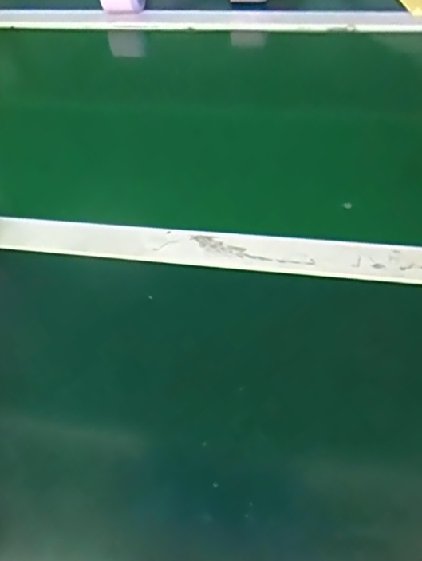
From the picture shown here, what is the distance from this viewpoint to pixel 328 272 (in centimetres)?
46.3

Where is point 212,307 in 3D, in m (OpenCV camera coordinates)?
(0.002, 0.025, 0.492)

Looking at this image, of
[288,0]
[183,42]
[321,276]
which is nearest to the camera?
[321,276]

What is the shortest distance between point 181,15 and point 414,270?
1.782 feet

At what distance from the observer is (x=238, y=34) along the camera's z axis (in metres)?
0.828

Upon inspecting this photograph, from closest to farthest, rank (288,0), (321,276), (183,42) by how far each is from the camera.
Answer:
(321,276)
(183,42)
(288,0)

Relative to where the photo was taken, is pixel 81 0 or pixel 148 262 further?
pixel 81 0

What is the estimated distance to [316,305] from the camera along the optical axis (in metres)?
0.469

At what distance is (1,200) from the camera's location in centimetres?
104.9

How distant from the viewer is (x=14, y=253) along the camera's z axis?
0.490m

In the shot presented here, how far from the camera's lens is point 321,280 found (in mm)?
463

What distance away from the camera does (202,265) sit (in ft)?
1.566

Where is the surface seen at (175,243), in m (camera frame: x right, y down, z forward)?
(-0.032, -0.033, 0.493)

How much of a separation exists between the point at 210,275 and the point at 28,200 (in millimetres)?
654

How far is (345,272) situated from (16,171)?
0.744m

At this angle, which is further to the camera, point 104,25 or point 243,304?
point 104,25

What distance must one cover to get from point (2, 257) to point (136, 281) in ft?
0.399

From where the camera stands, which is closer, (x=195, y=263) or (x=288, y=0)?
(x=195, y=263)

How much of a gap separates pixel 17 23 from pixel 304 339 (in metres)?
0.674

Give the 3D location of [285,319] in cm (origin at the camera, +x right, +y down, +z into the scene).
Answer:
(6.6, 3.4, 48.0)

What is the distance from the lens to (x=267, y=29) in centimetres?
78.4

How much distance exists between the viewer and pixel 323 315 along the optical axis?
1.540ft

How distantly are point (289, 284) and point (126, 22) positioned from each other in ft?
1.743
